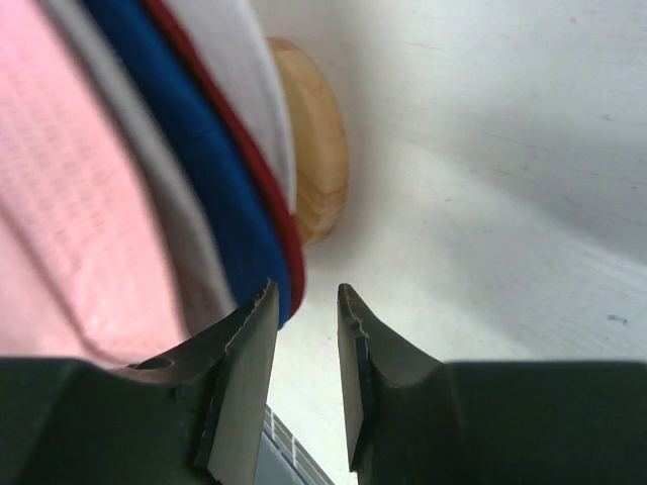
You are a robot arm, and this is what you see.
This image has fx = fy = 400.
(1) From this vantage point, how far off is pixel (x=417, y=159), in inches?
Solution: Roughly 8.2 in from the viewpoint.
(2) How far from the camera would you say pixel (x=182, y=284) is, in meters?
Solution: 0.156 m from the camera.
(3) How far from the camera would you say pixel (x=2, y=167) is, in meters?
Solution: Depth: 0.128 m.
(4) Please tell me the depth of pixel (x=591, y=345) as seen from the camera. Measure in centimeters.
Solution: Close to 17.0 cm.
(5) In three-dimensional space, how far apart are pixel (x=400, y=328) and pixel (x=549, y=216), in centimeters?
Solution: Looks like 12.6 cm.
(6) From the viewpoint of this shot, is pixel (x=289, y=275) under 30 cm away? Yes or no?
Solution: yes
